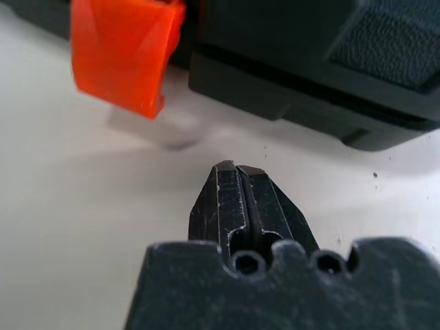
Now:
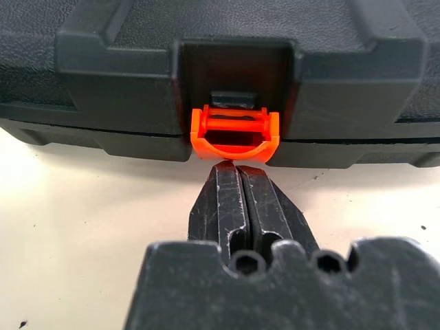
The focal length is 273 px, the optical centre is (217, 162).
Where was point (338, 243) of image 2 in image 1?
[292, 181]
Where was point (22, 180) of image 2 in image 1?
out of view
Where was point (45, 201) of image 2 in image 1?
out of view
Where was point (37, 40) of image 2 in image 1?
out of view
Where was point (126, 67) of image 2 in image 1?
out of view
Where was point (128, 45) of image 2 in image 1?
out of view
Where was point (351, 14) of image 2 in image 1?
out of view
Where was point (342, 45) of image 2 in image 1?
out of view
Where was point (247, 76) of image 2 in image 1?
out of view
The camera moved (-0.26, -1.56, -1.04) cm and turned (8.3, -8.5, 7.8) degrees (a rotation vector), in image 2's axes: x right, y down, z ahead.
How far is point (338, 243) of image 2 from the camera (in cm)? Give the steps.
Same point in image 1: (292, 181)
Lens distortion: small
Corrected for the turn = (292, 181) rotated by (-8.3, 8.5, -7.8) degrees = (344, 209)
Parallax in y = 209 − 243 = -34 px
Pixels from centre = 209 − 162 = 47 px
Depth = (focal length × move down − pixels from centre × move ahead) / parallax = (273 × (-1.56) − 47 × (-1.04)) / (-34) = (-425.88 − (-48.88)) / (-34) = -377 / (-34) = 11.1 cm
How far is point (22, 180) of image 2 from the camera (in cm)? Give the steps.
Same point in image 1: out of view, so can't triangulate
Estimated depth ≈ 13.1 cm
